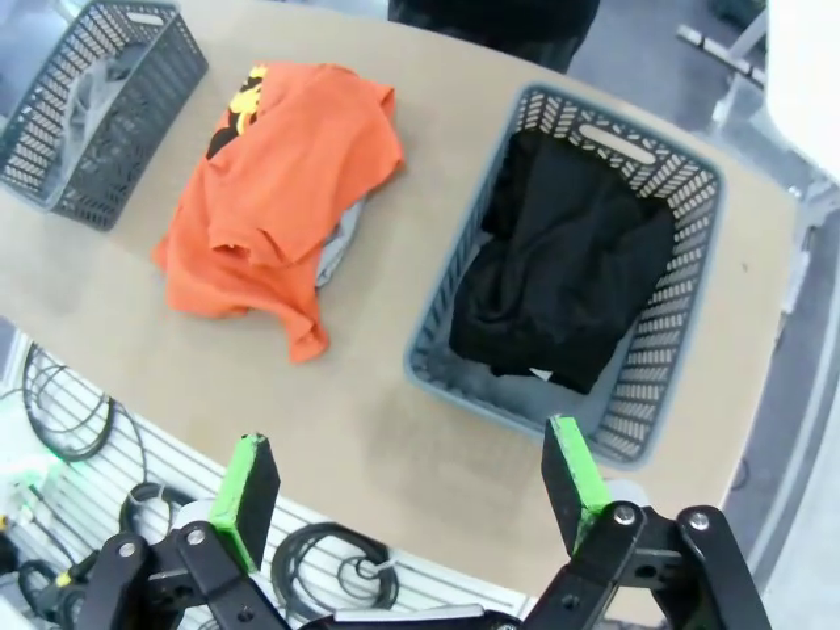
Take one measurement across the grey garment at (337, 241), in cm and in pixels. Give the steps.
True size ~ 10.0 cm
Edge pixels: (316, 285), (358, 201)
Apparent size = sqrt((358 - 316)**2 + (285 - 201)**2) = 94 px
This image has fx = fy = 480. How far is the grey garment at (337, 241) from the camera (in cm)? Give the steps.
Depth = focal length * true size / apparent size = 480 * 10.0 / 94 = 51.1 cm
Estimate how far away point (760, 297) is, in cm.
48.8
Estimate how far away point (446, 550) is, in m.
0.479
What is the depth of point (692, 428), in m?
0.477
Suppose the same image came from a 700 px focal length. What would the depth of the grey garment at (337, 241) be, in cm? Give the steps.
Depth = focal length * true size / apparent size = 700 * 10.0 / 94 = 74.5 cm
